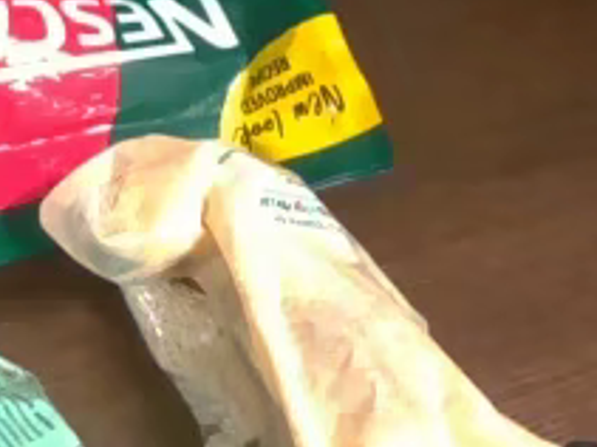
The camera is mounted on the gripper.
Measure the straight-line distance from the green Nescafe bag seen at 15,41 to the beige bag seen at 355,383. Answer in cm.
Estimated: 14.0 cm.
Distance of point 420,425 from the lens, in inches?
Roughly 8.9 in.
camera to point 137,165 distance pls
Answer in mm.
Close to 257 mm.
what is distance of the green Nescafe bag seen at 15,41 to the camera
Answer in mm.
The camera is 267 mm from the green Nescafe bag seen at 15,41.
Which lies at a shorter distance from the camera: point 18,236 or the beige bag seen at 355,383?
The closer one is the beige bag seen at 355,383.
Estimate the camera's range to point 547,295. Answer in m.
Looks like 0.327 m.
